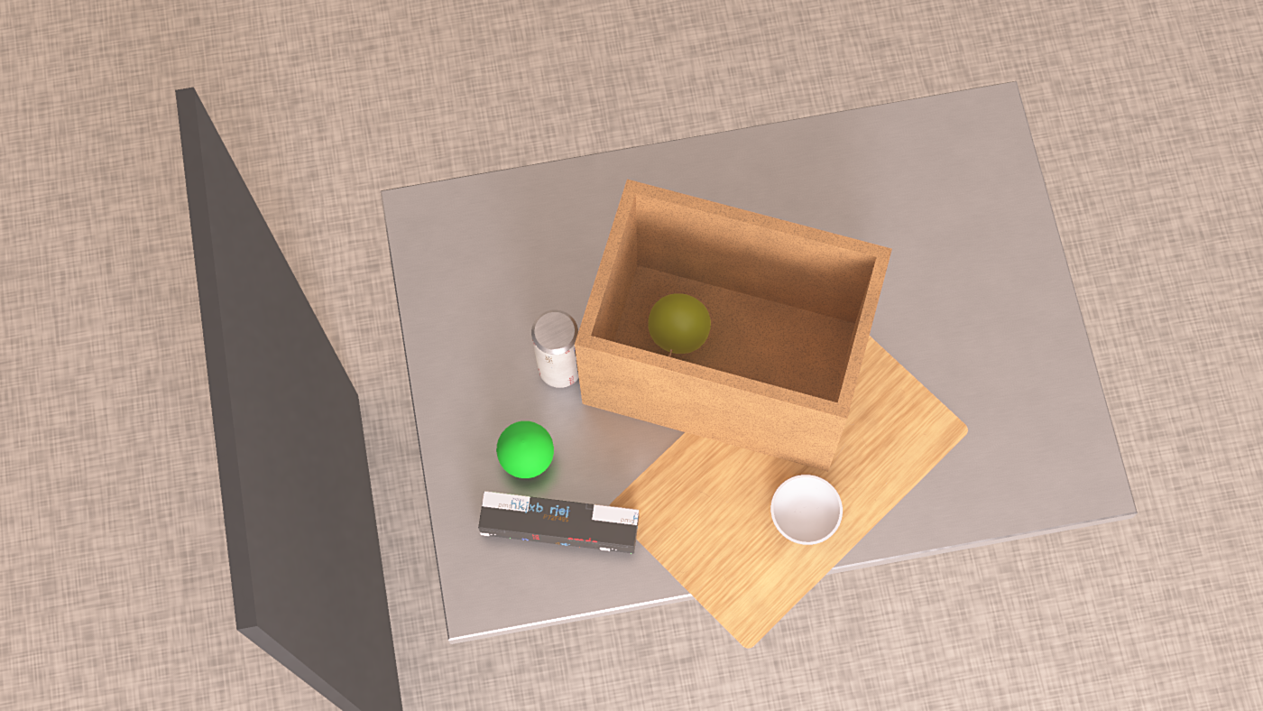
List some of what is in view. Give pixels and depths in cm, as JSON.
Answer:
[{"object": "ball", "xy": [525, 449], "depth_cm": 203.5}, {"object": "bowl", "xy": [806, 510], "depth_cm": 207.1}]

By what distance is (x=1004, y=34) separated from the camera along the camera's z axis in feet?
10.382

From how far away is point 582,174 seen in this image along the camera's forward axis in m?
2.214

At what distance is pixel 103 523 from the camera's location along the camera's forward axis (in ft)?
9.528

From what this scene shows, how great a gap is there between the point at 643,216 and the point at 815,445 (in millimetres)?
322

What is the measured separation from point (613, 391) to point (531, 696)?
3.052 ft

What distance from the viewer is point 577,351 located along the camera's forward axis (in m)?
1.931

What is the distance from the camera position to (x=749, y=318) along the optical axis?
214.7 cm

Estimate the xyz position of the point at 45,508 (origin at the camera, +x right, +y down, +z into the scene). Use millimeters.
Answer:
(-955, 249, 2913)

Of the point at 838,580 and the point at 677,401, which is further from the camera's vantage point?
the point at 838,580

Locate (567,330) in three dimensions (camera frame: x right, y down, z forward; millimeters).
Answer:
(-71, -28, 2007)

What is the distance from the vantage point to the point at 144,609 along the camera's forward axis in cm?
285.9

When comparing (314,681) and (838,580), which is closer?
(314,681)

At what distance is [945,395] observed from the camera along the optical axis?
2118mm

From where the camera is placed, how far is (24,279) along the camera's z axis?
9.974 ft

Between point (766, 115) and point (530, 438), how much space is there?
4.092ft

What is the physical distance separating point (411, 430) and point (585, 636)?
446 mm

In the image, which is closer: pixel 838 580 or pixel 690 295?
pixel 690 295
